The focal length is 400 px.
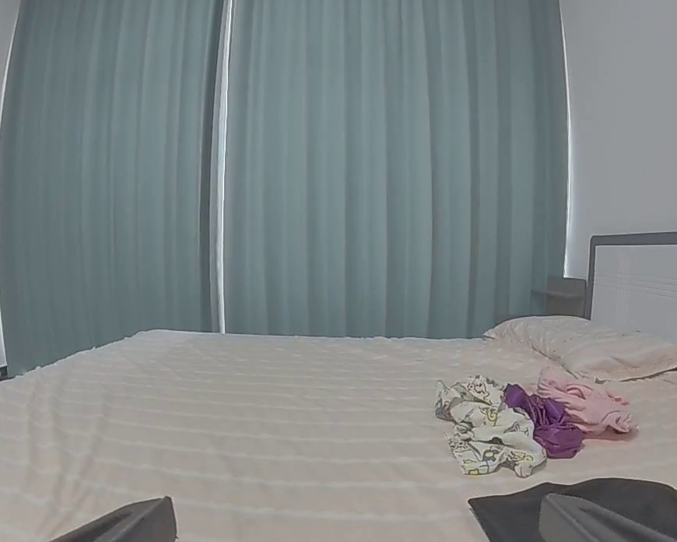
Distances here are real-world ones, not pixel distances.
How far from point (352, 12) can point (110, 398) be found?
206.8 cm

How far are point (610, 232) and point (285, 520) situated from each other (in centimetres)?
167.7

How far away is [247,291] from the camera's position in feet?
6.644

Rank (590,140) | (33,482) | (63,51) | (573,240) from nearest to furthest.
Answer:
(33,482)
(590,140)
(573,240)
(63,51)

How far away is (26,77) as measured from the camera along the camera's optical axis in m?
2.046

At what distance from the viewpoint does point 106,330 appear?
2.065 metres

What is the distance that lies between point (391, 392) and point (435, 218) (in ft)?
3.886

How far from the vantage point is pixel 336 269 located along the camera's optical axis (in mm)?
1998

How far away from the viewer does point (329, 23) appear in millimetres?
1952

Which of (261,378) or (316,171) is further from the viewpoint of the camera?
(316,171)

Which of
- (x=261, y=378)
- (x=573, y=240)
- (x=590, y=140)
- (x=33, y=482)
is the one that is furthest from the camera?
(x=573, y=240)

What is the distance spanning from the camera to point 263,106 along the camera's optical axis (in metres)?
1.984

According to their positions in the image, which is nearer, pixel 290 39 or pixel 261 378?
pixel 261 378

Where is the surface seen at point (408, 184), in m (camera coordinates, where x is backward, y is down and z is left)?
(-1.962, -0.425, -0.339)

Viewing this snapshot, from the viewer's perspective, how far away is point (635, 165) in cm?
132.8

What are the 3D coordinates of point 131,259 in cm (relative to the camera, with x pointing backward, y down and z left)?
(-204.2, -7.4, 111.0)

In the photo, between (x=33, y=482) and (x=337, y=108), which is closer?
(x=33, y=482)

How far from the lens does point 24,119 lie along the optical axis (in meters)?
2.054

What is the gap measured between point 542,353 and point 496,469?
30.68 inches

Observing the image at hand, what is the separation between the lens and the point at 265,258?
201.3cm

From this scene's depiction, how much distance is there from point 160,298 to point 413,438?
1.717m

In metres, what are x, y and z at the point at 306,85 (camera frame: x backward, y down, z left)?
(-1.970, -0.942, 0.167)

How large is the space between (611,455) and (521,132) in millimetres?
1748
